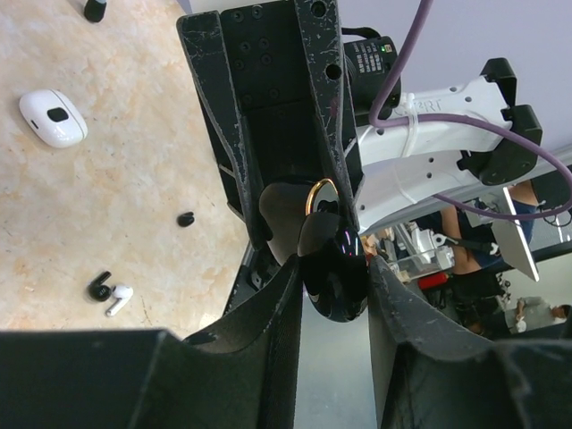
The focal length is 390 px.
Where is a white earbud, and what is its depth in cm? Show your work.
Pixel: (122, 290)
Opposite edges: (115, 314), (125, 285)
Apparent span = √((125 - 115)² + (314 - 285)²) = 31 px
True span ≈ 2.7 cm
Depth = focal length × true span / apparent span = 390 × 2.7 / 31 = 34.0 cm
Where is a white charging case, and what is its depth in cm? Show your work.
Pixel: (52, 115)
Opposite edges: (34, 131), (72, 103)
Apparent span = √((72 - 34)² + (131 - 103)²) = 47 px
True span ≈ 4.2 cm
Depth = focal length × true span / apparent span = 390 × 4.2 / 47 = 34.9 cm
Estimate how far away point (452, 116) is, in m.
0.365
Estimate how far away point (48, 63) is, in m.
0.386
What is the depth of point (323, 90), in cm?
18.6
